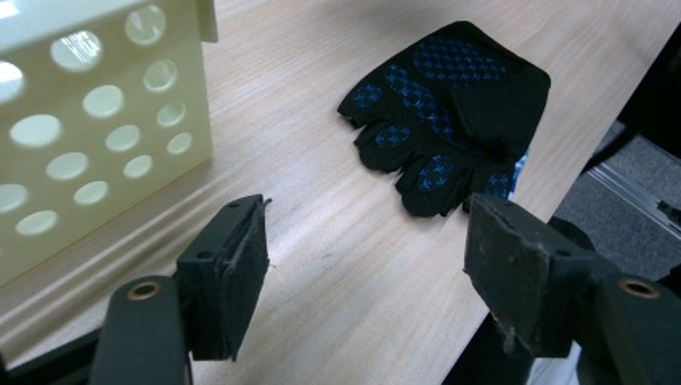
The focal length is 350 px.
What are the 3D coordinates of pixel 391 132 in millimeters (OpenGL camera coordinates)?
(23, 28, -162)

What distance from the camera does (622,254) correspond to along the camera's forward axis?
39.34 inches

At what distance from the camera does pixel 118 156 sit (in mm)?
101

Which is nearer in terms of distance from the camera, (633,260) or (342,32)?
(342,32)

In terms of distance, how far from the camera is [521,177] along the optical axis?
0.568 feet

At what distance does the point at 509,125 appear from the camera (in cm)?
17.2

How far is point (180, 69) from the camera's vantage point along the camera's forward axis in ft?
0.309

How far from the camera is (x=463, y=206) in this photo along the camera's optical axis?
15.4cm

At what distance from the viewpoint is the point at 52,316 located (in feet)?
0.345

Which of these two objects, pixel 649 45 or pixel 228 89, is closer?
pixel 228 89

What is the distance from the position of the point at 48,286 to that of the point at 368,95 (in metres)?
0.143

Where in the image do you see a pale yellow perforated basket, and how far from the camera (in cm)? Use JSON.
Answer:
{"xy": [97, 121], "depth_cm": 8.6}

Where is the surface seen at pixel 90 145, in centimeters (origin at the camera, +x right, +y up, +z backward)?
(-6.5, 1.2, -9.1)

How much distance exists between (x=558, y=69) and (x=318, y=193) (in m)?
0.188

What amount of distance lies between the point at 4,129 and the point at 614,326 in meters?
0.118

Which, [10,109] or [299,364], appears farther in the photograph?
[299,364]

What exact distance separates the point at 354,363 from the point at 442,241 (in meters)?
0.061

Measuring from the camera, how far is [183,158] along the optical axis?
12.6cm
